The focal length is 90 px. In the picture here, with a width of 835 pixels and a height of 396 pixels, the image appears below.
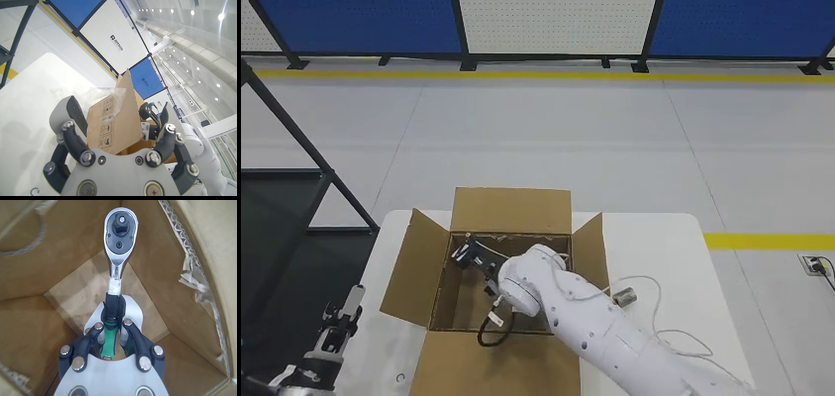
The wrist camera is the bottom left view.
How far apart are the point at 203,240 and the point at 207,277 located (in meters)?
0.032

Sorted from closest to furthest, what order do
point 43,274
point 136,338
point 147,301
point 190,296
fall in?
1. point 136,338
2. point 190,296
3. point 43,274
4. point 147,301

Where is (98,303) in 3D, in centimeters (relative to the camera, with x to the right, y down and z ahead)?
(-4.3, 1.5, 22.6)

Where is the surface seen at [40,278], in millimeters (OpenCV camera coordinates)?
(-121, -31, 138)

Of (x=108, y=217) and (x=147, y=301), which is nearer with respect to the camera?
(x=108, y=217)

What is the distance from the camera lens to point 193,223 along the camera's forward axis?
61mm

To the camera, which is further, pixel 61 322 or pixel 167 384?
pixel 61 322

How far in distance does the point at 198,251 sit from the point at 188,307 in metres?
0.077

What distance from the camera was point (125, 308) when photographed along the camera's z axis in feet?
0.335

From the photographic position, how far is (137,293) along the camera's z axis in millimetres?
231

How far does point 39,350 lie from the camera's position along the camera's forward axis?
136 millimetres

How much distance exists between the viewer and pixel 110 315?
119 millimetres

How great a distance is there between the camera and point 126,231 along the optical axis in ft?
0.253

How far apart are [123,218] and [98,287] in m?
0.162

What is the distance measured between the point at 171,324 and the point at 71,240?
25.3 cm

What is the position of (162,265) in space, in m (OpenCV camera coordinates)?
(0.059, -0.041, 0.109)

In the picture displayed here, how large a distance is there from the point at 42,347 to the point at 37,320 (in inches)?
2.03

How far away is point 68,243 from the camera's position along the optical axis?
107 millimetres

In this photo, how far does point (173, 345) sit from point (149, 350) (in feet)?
0.689

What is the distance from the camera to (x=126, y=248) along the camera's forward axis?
3.37 inches

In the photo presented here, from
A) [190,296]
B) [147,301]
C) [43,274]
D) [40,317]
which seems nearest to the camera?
[190,296]

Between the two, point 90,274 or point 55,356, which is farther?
point 90,274

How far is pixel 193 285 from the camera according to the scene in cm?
8.3
